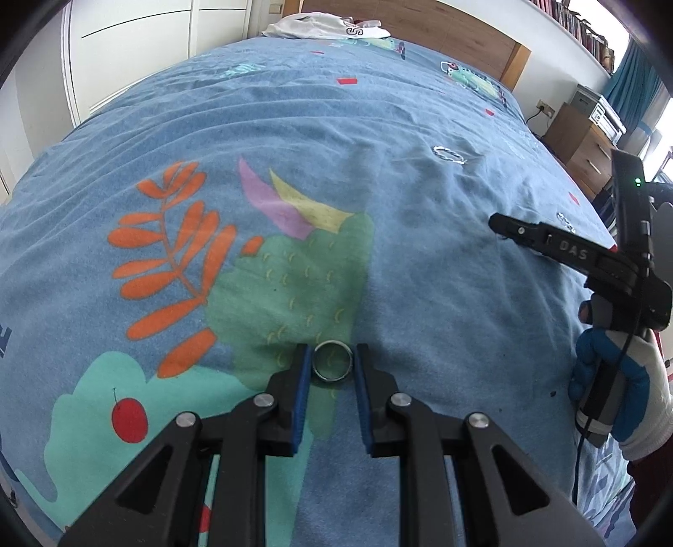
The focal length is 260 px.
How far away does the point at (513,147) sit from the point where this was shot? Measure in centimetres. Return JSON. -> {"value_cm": 38.2}
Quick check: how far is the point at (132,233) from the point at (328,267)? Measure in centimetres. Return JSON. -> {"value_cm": 12.5}
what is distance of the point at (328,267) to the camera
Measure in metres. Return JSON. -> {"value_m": 0.134}
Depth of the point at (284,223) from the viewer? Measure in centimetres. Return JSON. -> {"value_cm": 14.3}
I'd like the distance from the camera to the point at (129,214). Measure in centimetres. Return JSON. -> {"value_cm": 12.9}
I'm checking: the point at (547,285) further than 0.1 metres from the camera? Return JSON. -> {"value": true}
